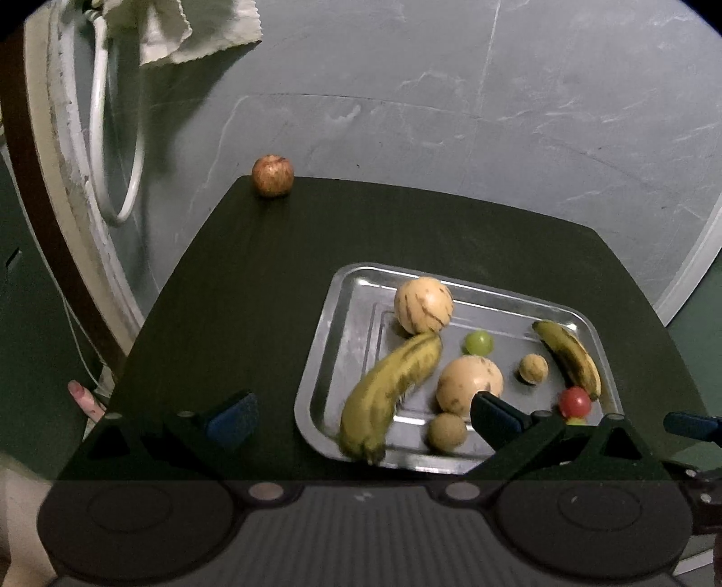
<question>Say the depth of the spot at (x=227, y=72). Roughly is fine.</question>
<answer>40 centimetres</answer>
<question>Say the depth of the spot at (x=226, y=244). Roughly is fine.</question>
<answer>34 centimetres</answer>
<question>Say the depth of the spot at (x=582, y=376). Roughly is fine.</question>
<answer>25 centimetres</answer>
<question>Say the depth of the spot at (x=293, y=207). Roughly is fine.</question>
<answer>42 centimetres</answer>
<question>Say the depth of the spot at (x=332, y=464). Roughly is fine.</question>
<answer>19 centimetres</answer>
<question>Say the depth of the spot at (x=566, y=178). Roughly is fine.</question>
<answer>51 centimetres</answer>
